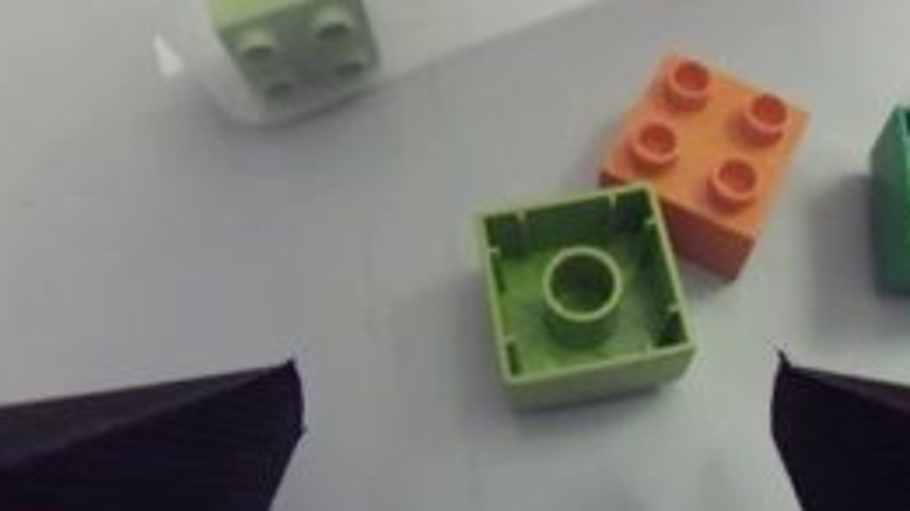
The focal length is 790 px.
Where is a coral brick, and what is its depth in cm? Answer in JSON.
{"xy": [712, 131], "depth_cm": 14.7}
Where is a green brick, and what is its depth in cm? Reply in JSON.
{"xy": [579, 260], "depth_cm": 13.4}
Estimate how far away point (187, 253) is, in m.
0.16
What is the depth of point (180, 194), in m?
0.17
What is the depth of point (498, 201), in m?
0.16
